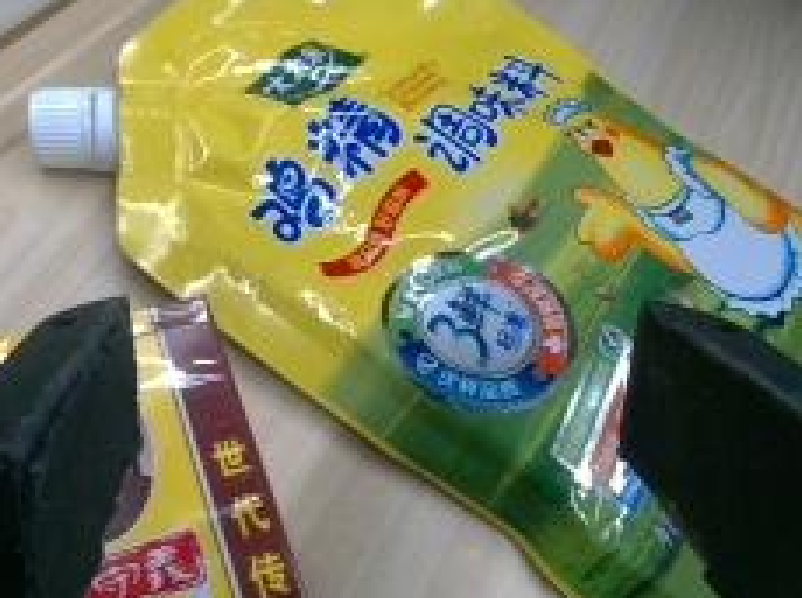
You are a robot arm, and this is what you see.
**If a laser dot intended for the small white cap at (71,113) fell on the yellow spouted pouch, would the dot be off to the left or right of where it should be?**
right

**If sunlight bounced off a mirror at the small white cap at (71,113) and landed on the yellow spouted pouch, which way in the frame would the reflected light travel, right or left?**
right

